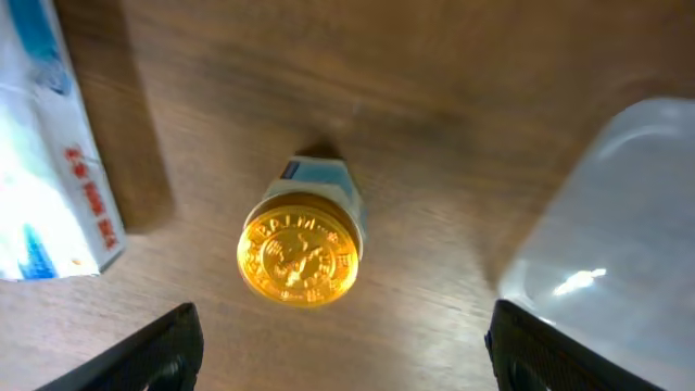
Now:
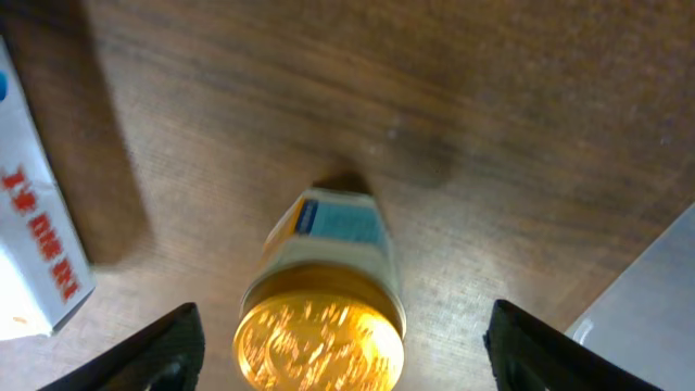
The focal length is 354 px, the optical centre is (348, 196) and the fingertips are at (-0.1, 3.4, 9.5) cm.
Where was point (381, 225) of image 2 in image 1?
[350, 182]
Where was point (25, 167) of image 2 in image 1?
[79, 144]
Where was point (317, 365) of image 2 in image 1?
[298, 264]
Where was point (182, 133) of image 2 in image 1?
[195, 115]
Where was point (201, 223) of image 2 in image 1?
[210, 188]
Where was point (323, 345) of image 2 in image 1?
[301, 247]
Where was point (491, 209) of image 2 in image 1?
[436, 168]
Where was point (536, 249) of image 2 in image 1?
[475, 200]
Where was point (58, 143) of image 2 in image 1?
[101, 127]
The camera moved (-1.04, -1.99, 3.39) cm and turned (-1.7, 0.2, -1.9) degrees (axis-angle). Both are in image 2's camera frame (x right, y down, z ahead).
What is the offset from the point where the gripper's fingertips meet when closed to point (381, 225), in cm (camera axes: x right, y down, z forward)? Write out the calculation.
Same point in image 1: (350, 182)
Lens distortion: small
Corrected for the turn = (350, 182) rotated by (1.7, -0.2, 1.9) degrees = (349, 172)
Disparity in y = 172 - 225 = -53 px
Pixels from centre = 172 - 196 = -24 px
Depth = (focal length × move down - pixels from centre × move ahead) / disparity = (354 × (-1.99) - (-24) × 3.39) / (-53) = (-704.46 - (-81.36)) / (-53) = -623.1 / (-53) = 11.8 cm
Right of the camera = (x - centre x) × depth / focal length = (381 - 348) × 11.8 / 354 = 1.1 cm
Down from the camera = (y - centre y) × depth / focal length = (225 - 196) × 11.8 / 354 = 1.0 cm
Offset = (right, down, depth) - fingertips = (1.1, 1.0, 11.8) - (-0.1, 3.4, 9.5) = (1.2, -2.4, 2.3) cm
Between the fingers? no
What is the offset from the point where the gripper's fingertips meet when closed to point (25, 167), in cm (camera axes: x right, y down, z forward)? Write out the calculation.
Same point in image 1: (79, 144)
Lens distortion: small
Corrected for the turn = (79, 144) rotated by (1.7, -0.2, 1.9) degrees = (78, 124)
Disparity in x = 78 - 25 = 53 px
Pixels from centre = 78 - 348 = -270 px
Depth = (focal length × move right - pixels from centre × move ahead) / disparity = (354 × (-1.04) - (-270) × 3.39) / 53 = (-368.16 - (-915.3)) / 53 = 547.14 / 53 = 10.3 cm
Right of the camera = (x - centre x) × depth / focal length = (25 - 348) × 10.3 / 354 = -9.4 cm
Down from the camera = (y - centre y) × depth / focal length = (167 - 196) × 10.3 / 354 = -0.8 cm
Offset = (right, down, depth) - fingertips = (-9.4, -0.8, 10.3) - (-0.1, 3.4, 9.5) = (-9.3, -4.2, 0.8) cm
Between the fingers? no
